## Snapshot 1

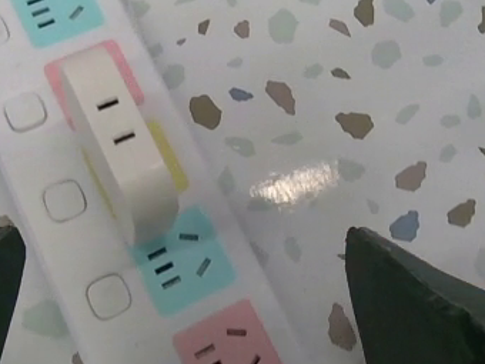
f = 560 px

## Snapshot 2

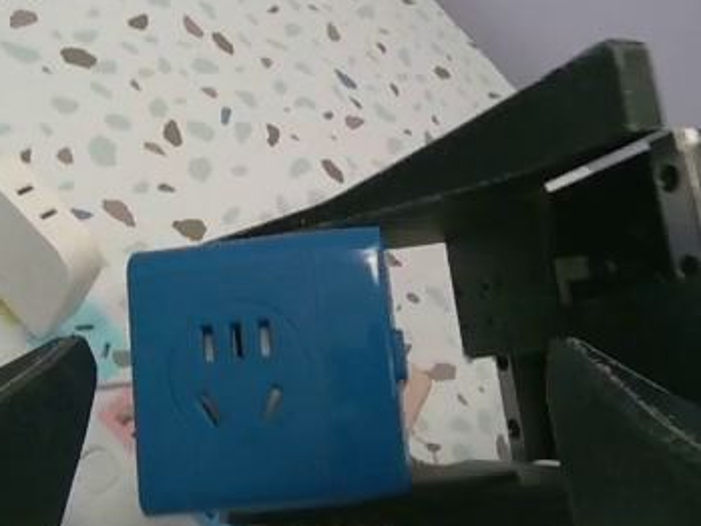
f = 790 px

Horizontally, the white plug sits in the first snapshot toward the left.
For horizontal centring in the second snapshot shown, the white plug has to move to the right.
